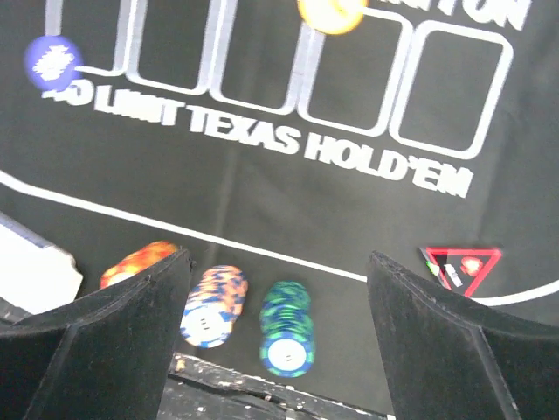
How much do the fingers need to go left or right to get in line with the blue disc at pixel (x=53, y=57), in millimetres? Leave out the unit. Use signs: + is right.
-206
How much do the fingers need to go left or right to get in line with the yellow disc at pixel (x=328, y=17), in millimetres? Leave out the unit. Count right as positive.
41
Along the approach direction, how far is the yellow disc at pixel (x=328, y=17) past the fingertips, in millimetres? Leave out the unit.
217
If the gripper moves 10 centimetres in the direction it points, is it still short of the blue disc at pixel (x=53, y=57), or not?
yep
